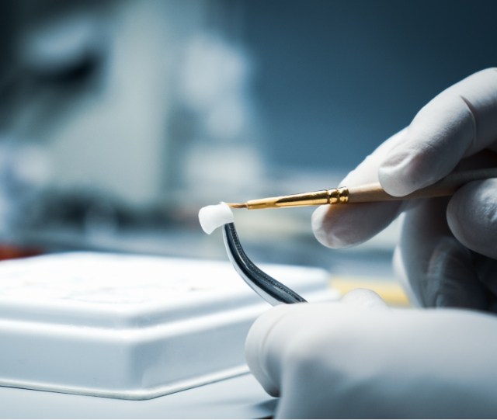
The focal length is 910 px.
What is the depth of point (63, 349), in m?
0.26
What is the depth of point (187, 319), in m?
0.27
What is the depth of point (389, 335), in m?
0.23
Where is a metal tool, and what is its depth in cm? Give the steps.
Position in the image: (255, 272)
Edges: (223, 226), (286, 303)
Apparent size = √((286 − 223)² + (303 − 226)²) = 99 px
True size ≈ 2.9 cm
Depth = focal length × true size ÷ apparent size = 910 × 2.9 ÷ 99 = 26.7 cm
